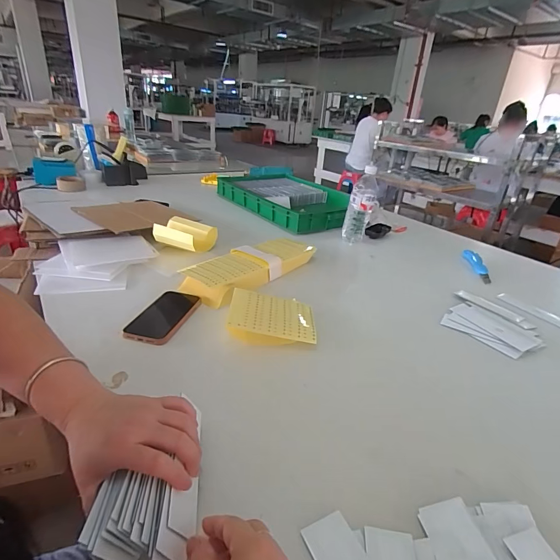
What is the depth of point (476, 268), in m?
0.939
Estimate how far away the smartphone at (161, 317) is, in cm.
62.9
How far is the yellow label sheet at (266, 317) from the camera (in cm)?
61.4
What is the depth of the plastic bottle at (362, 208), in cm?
104.2
